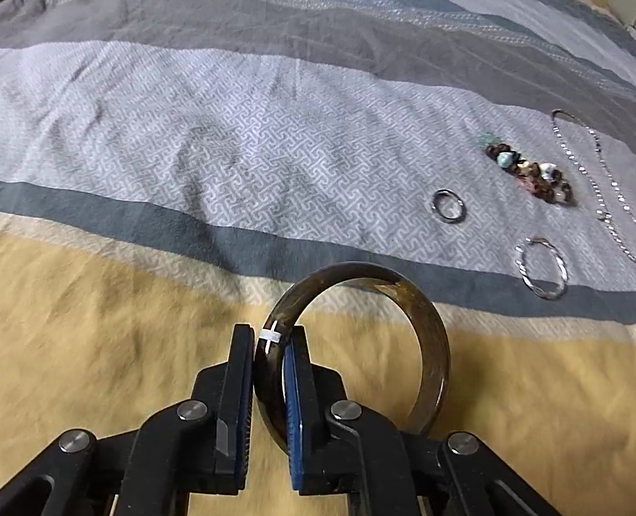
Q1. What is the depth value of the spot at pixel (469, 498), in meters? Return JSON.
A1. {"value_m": 0.05}

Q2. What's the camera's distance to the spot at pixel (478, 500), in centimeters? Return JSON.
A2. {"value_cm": 5}

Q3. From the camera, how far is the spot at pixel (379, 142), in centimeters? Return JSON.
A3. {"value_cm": 24}

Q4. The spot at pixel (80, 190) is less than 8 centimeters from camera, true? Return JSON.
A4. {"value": false}

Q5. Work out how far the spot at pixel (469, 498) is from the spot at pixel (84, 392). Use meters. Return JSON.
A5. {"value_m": 0.14}

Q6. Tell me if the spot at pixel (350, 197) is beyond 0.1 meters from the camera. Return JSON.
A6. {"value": true}

